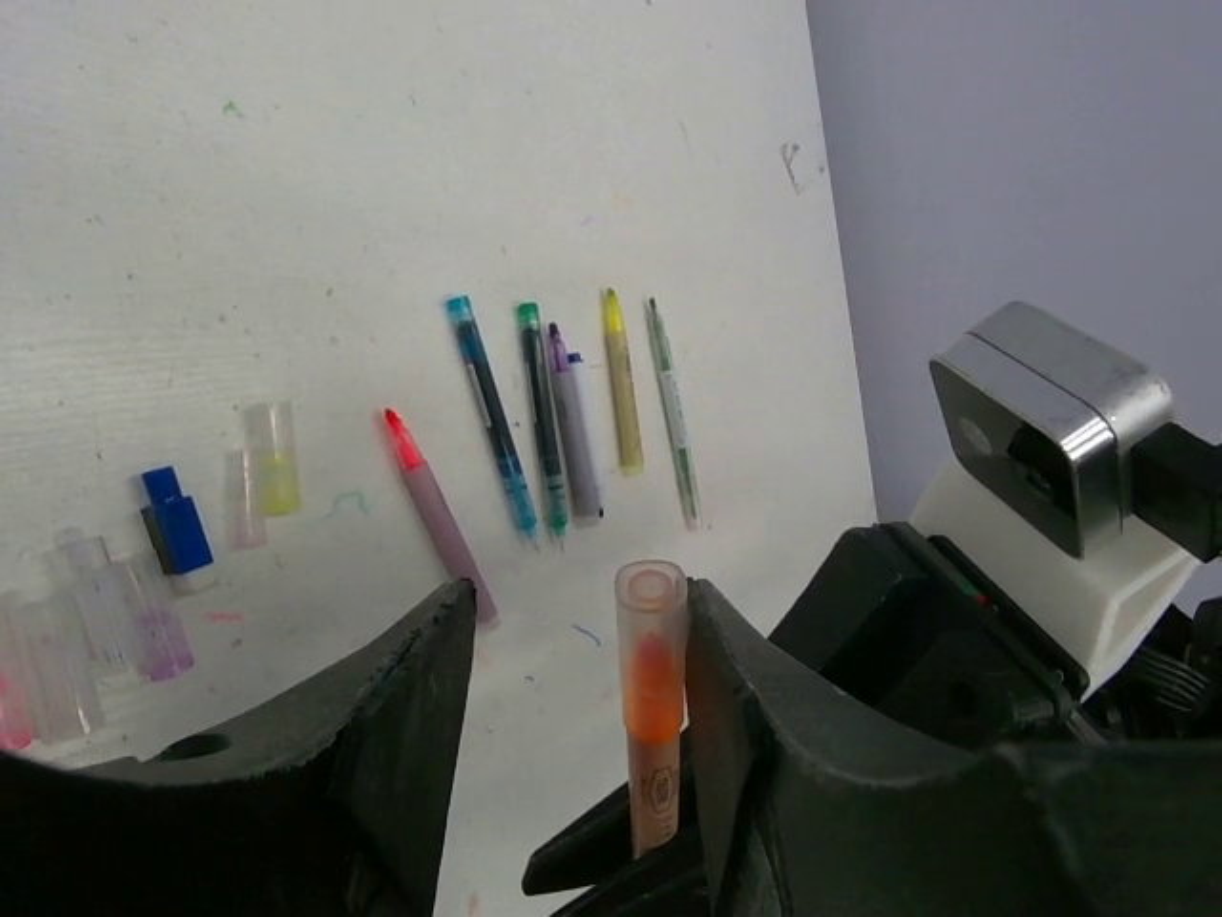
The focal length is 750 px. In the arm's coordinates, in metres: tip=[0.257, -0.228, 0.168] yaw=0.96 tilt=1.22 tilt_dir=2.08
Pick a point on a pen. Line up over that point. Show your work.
Pen: at (461, 306)
Spot straight below the gripper: (228, 586)
Offset right in the image ≈ 0.087 m
Offset up in the image ≈ 0.123 m
Image right, in the arm's axes = (cos(yaw), sin(yaw)) = (cos(0.96), sin(0.96)) = (0.574, 0.819)
Image up, in the arm's axes = (-sin(yaw), cos(yaw)) = (-0.819, 0.574)
Move = offset right * image right + offset up * image up = 0.087 * (0.574, 0.819) + 0.123 * (-0.819, 0.574) = (-0.051, 0.142) m
Goal = tip + move = (0.257, -0.228) + (-0.051, 0.142) = (0.206, -0.086) m
Distance to move = sqrt((-0.051)^2 + 0.142^2) = 0.151 m
Lined up to begin with (within 0.02 m)? 0.151 >= 0.02, so no
